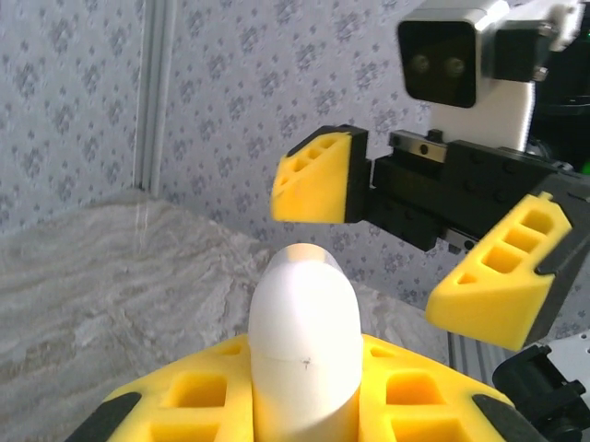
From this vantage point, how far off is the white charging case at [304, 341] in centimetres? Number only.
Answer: 6
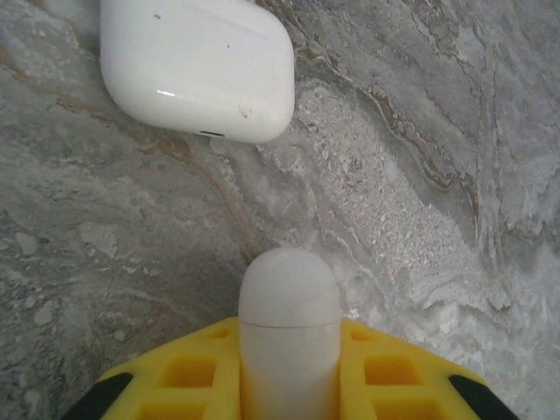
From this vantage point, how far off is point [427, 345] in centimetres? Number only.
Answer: 18
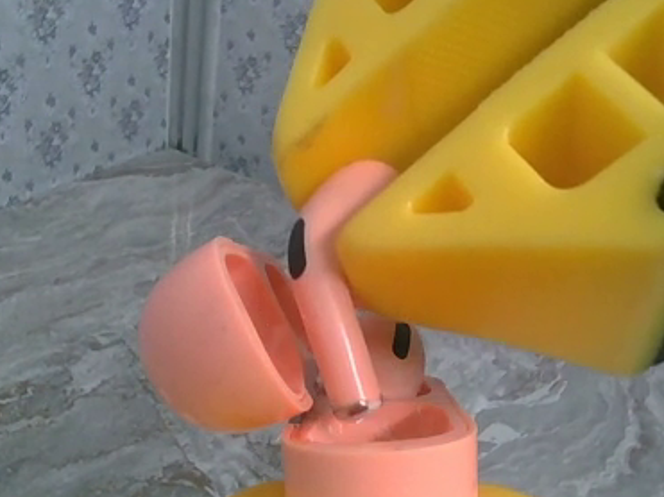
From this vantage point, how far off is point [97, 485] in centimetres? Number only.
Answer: 42
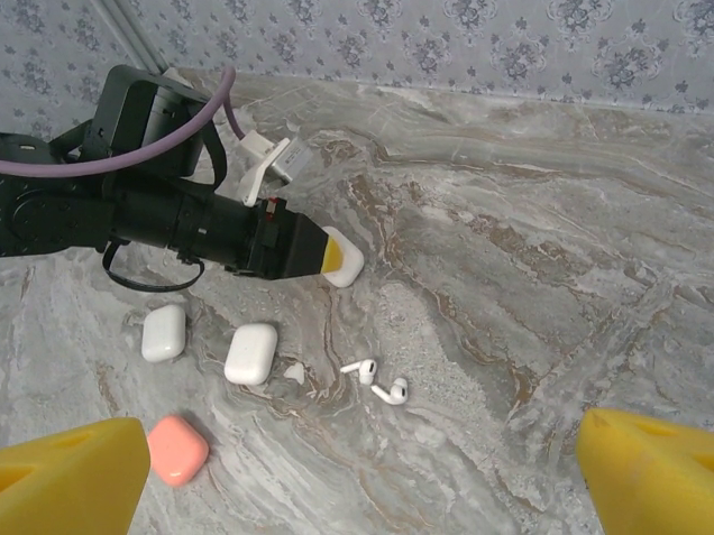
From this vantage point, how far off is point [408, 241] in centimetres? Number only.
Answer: 46
